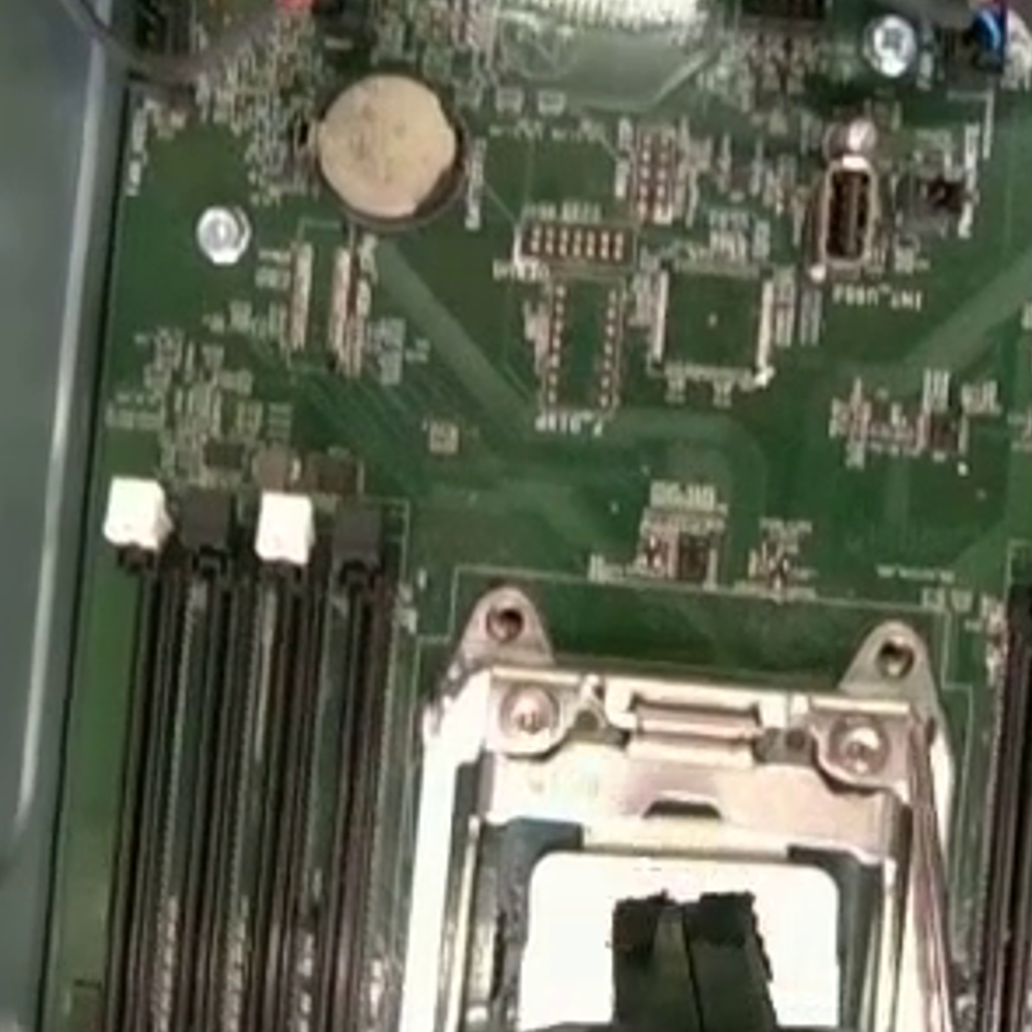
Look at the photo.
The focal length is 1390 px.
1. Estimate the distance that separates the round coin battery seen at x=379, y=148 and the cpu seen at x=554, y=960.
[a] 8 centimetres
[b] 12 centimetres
b
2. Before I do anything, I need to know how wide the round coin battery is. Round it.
2 centimetres
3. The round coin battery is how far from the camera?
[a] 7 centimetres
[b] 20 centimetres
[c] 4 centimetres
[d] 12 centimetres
b
